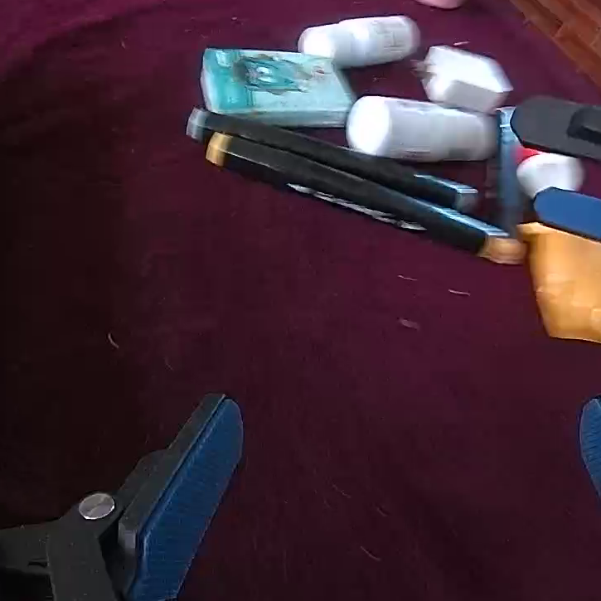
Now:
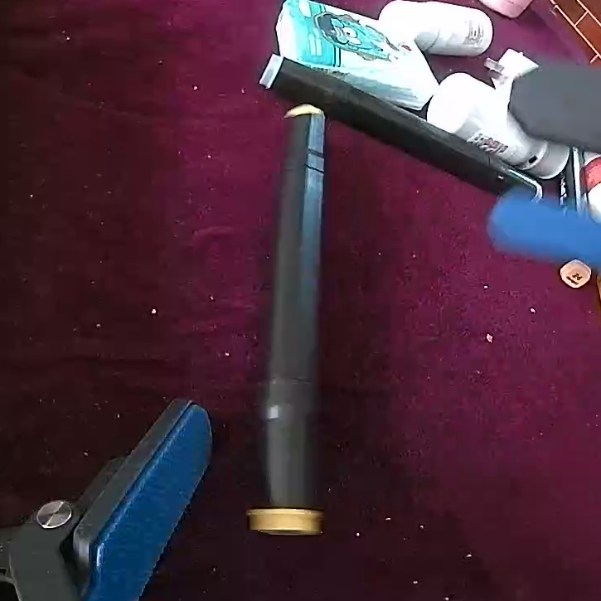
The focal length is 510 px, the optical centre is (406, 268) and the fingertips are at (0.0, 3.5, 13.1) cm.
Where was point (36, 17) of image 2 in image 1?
[2, 111]
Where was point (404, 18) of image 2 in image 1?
[317, 44]
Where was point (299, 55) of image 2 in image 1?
[218, 106]
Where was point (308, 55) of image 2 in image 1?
[225, 103]
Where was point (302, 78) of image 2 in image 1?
[219, 127]
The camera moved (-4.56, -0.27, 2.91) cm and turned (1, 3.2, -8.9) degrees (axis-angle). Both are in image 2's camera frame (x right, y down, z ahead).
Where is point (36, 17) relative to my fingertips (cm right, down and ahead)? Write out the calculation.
Match in image 1: (2, 111)
Lens distortion: too large to triangulate
Depth by eye: about 14.2 cm
Right of the camera: about -14.5 cm
Down from the camera: about -9.8 cm
Offset = (right, down, depth) - fingertips = (-14.5, -9.8, 14.2) - (0.0, 3.5, 13.1) = (-14.5, -13.3, 1.1) cm
Would closing now pinch that exact spot? no
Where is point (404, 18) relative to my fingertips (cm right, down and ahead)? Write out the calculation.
Match in image 1: (317, 44)
Lens distortion: large, but it has little effect on this depth
Without the rotation = (317, 44) rotated by (-1, -3.2, 8.9) degrees = (324, 39)
Parallax in x = 324 - 404 = -80 px
Pixels from centre = 324 - 406 = -82 px
Depth = (focal length * move right - pixels from centre * move ahead) / parallax = (510 * (-4.56) - (-82) * 2.91) / (-80) = (-2325.6 - (-238.62)) / (-80) = -2086.98 / (-80) = 26.1 cm
Right of the camera: about -0.1 cm
Down from the camera: about -14.0 cm
Offset = (right, down, depth) - fingertips = (-0.1, -14.0, 26.1) - (0.0, 3.5, 13.1) = (-0.1, -17.5, 13.0) cm
Would closing now pinch that exact spot? no
